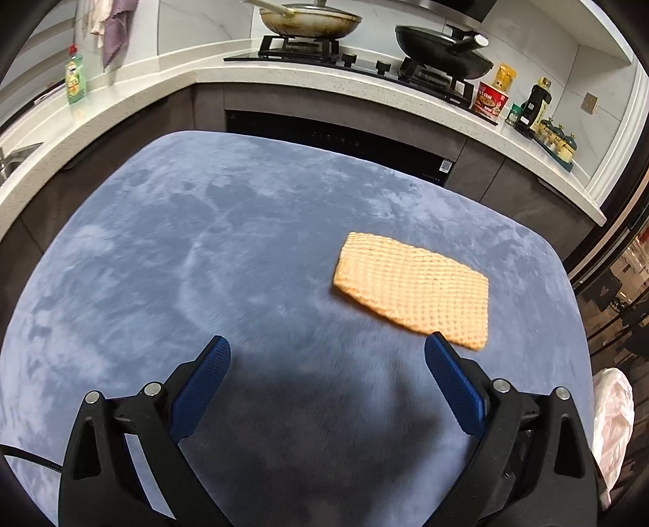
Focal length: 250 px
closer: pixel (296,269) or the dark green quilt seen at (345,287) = No dark green quilt in view
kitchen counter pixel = (324,77)
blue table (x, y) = (170,250)
